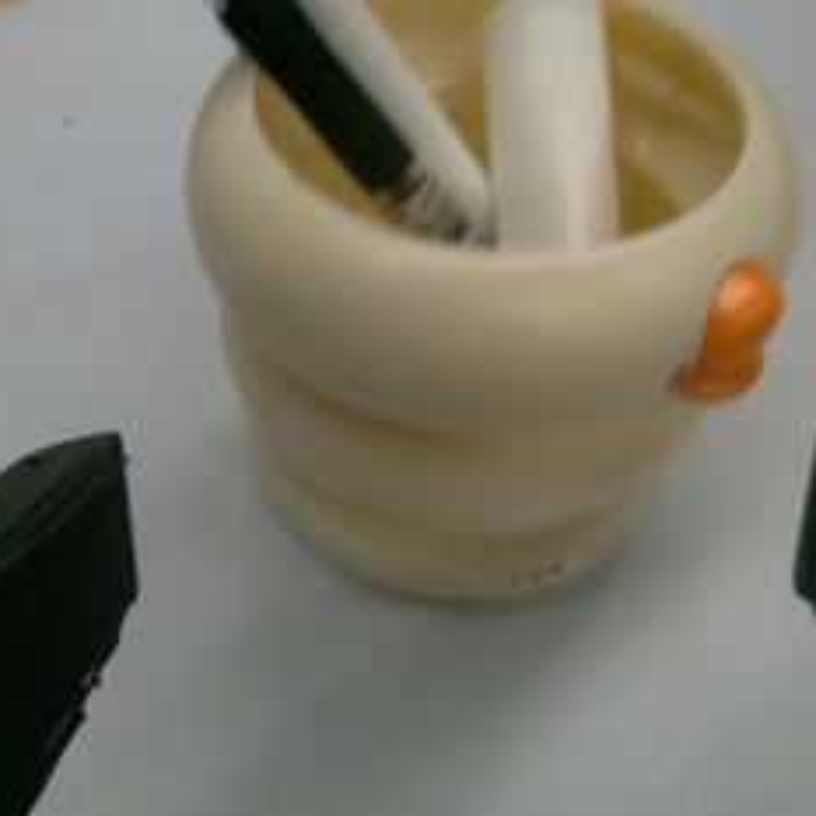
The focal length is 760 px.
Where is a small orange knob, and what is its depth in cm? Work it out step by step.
Location: (733, 327)
Endpoints: (706, 401), (766, 271)
Size in pixels = √((766 − 706)² + (401 − 271)²) = 143 px
Real size ≈ 2.0 cm
Distance from the camera = focal length × real size / size in pixels = 760 × 2.0 / 143 = 10.6 cm
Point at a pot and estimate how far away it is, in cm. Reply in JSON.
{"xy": [485, 351], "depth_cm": 10.3}
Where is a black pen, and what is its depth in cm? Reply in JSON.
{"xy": [320, 89], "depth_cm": 12.3}
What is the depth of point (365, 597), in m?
0.178
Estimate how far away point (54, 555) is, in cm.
7.5
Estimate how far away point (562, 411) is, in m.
0.108
